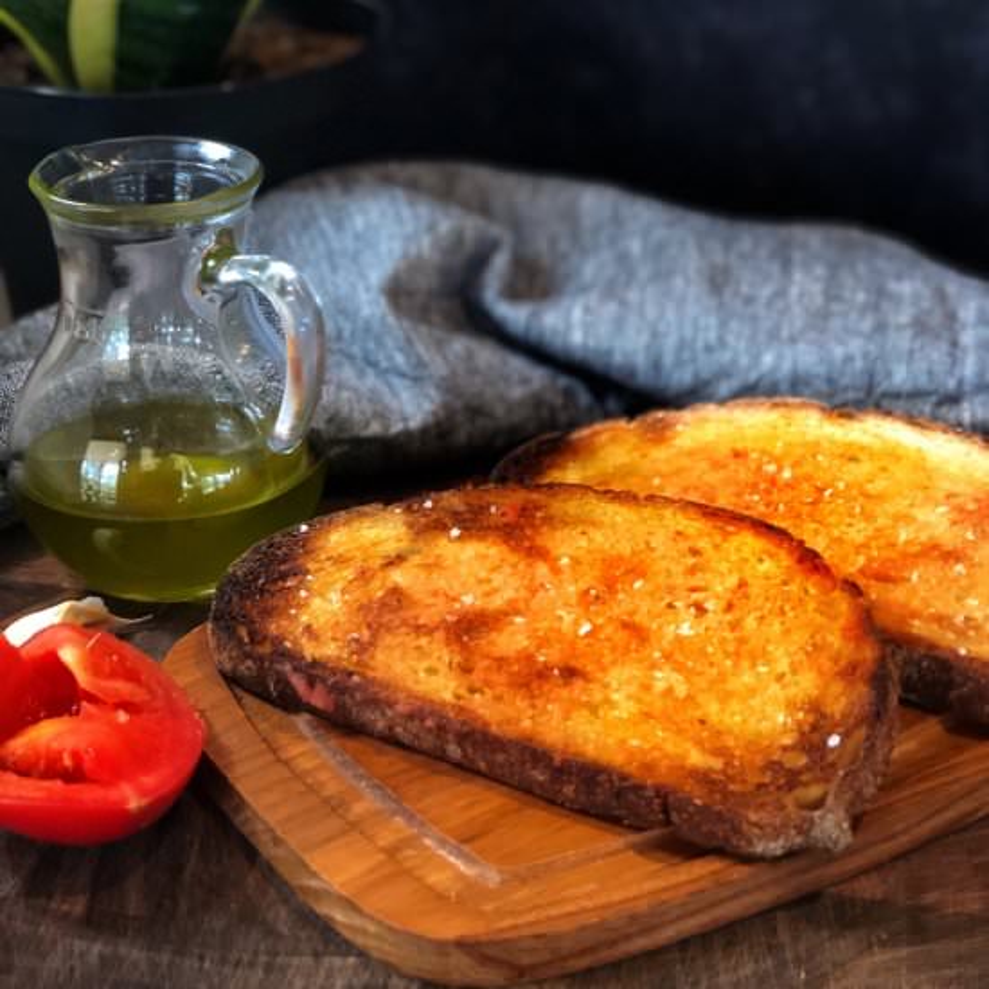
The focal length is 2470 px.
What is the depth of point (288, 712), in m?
0.554
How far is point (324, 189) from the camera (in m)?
0.754
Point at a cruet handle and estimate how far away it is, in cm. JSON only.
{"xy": [295, 335], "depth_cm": 57.8}
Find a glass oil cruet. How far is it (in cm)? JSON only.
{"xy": [164, 371], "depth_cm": 59.6}
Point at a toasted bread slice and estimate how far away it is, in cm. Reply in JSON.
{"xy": [581, 653], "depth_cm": 54.1}
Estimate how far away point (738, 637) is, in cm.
54.6
